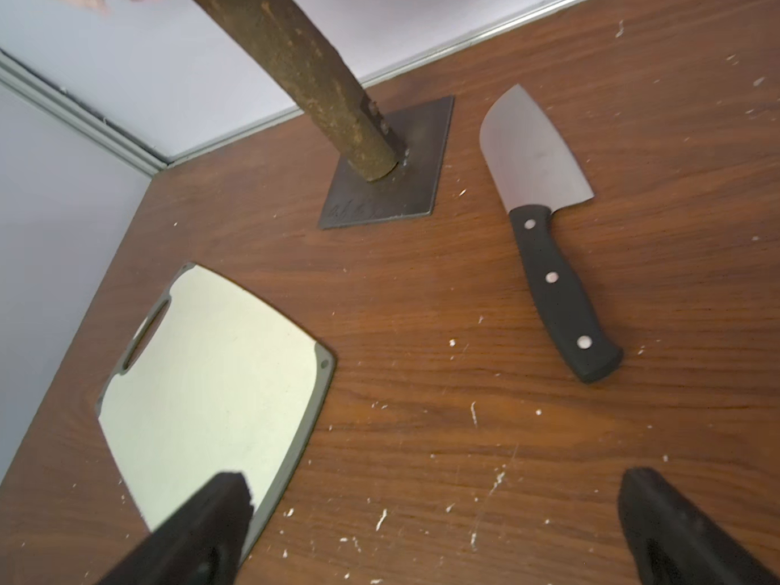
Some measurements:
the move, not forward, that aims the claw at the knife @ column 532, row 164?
right: 3.7 in, then up: 0.4 in
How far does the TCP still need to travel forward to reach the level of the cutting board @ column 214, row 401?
8.9 in
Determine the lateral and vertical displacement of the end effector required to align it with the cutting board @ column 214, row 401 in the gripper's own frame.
left: 8.5 in, then down: 8.1 in
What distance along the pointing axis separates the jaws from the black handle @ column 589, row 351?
4.8 in
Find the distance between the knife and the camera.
13.1 in
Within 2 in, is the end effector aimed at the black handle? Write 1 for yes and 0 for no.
0
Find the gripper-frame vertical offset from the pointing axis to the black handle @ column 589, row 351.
down: 2.4 in
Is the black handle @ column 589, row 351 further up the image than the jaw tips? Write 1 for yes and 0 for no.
1
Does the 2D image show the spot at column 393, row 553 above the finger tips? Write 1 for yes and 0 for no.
0
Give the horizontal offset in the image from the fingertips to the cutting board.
left: 8.5 in
